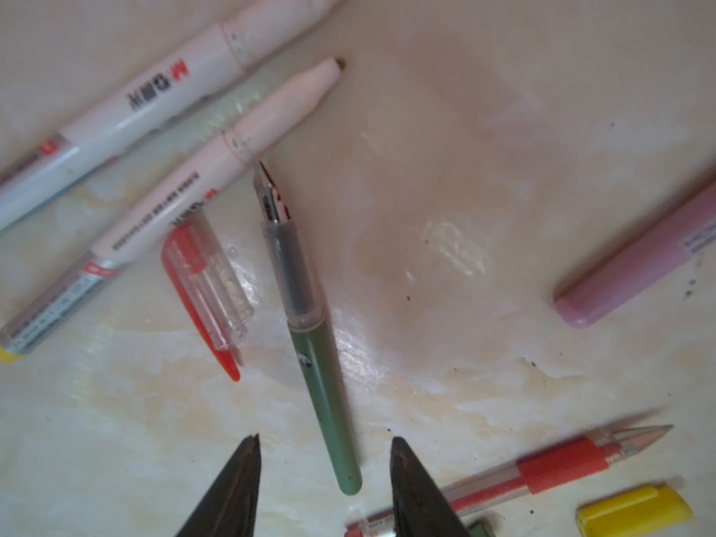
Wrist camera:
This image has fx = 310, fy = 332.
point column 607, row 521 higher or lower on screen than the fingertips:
Lower.
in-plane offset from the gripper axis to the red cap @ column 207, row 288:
Left: 3.4 centimetres; up: 4.1 centimetres.
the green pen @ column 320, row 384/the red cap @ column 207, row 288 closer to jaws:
The green pen.
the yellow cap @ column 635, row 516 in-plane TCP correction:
Right: 13.5 centimetres; down: 6.0 centimetres.
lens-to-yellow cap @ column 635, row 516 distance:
13.3 centimetres.
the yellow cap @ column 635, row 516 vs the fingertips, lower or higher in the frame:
Lower.
